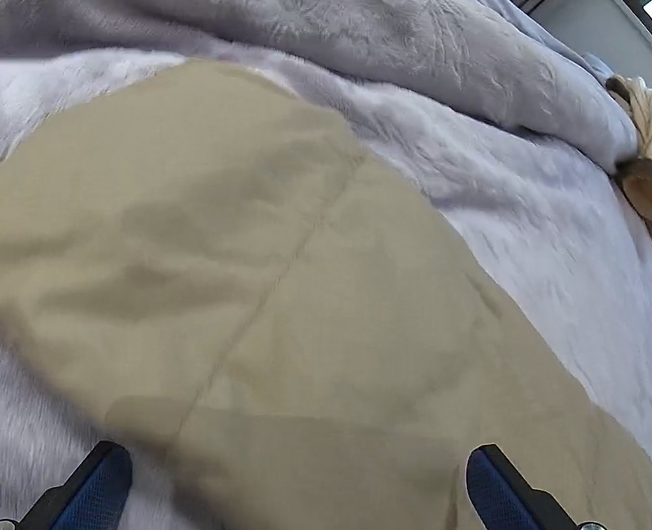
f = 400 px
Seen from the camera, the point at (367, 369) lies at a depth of 10.0 cm.
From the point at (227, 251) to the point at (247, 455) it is 4.6 cm.
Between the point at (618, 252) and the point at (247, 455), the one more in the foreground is the point at (247, 455).
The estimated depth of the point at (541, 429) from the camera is 13.8 cm.
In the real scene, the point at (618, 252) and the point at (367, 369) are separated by 39.1 cm, point to point.
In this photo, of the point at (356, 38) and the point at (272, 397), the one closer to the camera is the point at (272, 397).
